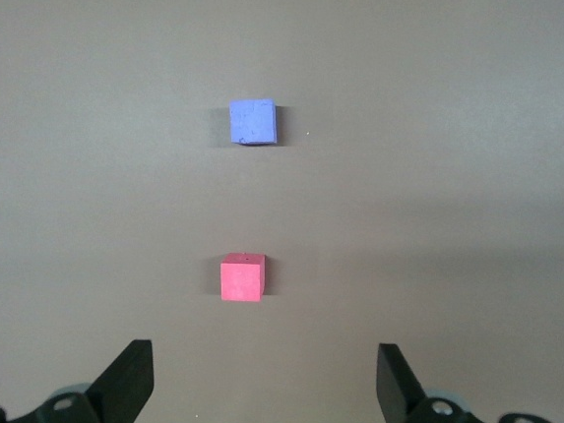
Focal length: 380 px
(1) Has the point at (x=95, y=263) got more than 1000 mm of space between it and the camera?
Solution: no
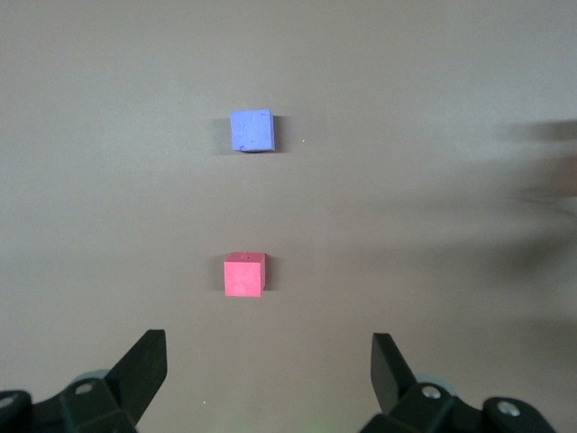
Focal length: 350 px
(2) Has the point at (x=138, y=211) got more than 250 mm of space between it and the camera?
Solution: yes
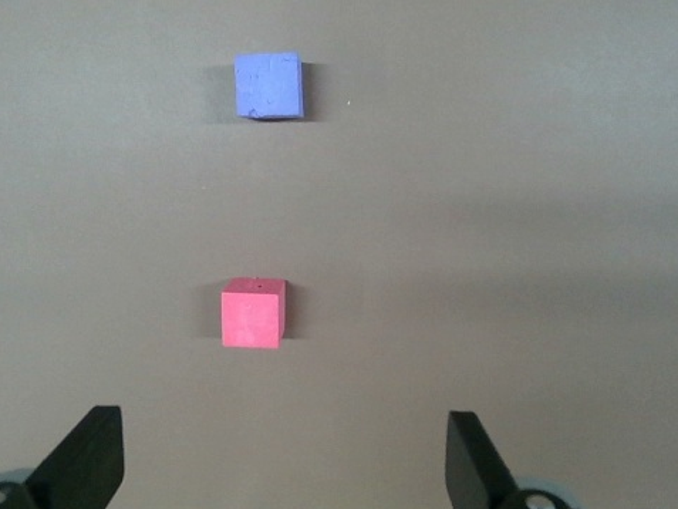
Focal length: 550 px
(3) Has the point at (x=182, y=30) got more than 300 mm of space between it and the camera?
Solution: yes
